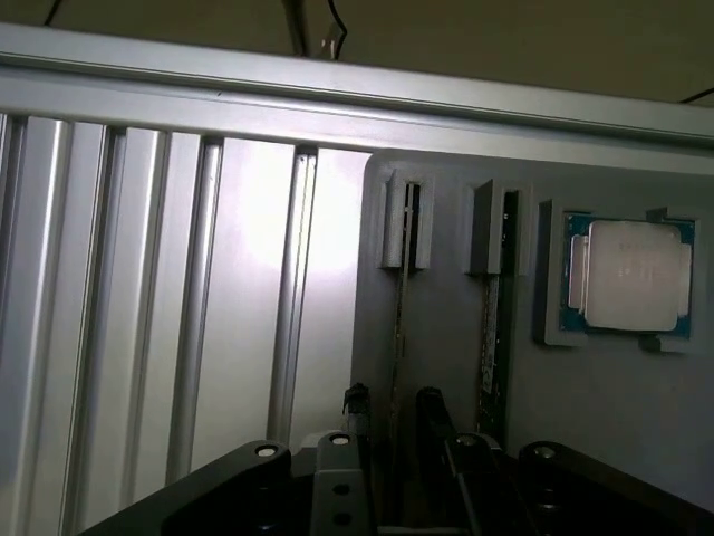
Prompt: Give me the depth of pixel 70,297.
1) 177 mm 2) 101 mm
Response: 1

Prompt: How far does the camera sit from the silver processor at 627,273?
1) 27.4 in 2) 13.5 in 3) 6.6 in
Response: 3

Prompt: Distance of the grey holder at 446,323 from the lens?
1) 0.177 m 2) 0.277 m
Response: 1

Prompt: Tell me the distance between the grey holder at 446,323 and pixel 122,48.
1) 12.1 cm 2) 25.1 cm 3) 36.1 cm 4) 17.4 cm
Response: 4

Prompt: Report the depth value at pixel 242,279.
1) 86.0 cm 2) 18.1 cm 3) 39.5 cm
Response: 2

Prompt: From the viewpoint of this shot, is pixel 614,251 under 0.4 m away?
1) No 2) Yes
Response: 2

